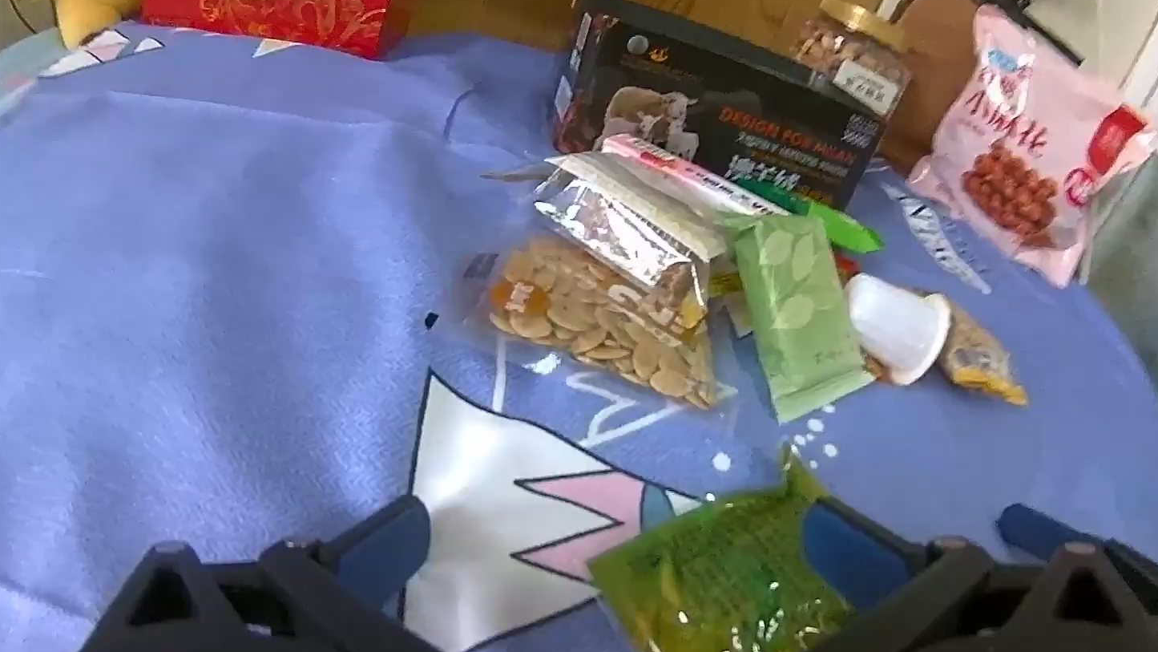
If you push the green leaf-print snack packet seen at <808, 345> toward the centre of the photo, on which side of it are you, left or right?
right
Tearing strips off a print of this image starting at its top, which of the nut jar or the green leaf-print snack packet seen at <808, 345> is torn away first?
the nut jar
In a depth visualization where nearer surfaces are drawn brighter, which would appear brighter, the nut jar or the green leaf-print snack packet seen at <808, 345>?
the green leaf-print snack packet
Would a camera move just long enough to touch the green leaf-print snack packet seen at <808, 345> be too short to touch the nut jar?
yes
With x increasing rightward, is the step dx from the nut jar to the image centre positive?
no
